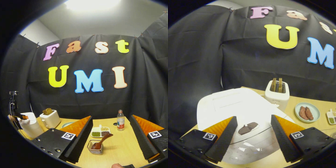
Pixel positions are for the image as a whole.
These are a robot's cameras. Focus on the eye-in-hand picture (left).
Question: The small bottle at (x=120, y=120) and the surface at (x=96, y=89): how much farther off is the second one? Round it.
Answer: 18 inches

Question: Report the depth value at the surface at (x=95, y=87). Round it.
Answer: 36 inches

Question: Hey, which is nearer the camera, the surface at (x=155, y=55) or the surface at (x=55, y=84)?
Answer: The surface at (x=155, y=55)

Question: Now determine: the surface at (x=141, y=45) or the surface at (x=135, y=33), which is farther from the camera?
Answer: The surface at (x=135, y=33)

